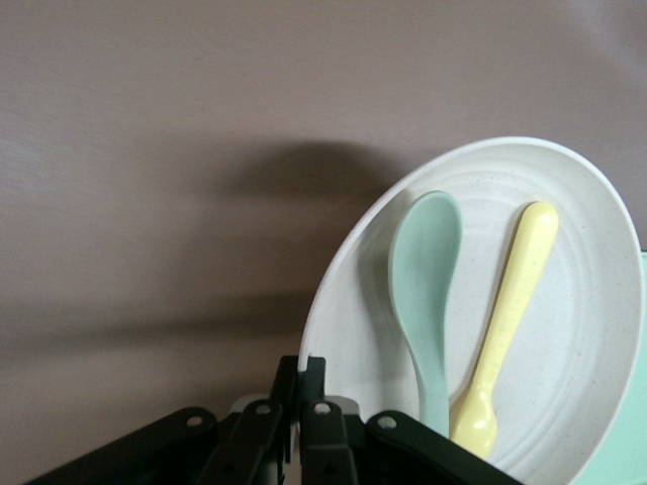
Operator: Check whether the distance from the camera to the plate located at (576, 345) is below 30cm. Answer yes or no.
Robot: Yes.
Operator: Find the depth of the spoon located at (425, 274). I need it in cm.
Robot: About 16.6cm.
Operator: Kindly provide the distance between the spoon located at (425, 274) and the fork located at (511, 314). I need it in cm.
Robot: About 6.4cm.
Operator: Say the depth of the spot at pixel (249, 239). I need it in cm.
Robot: About 21.9cm.
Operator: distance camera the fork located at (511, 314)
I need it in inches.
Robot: About 7.8in.
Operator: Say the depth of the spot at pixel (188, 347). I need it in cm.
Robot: About 21.7cm.
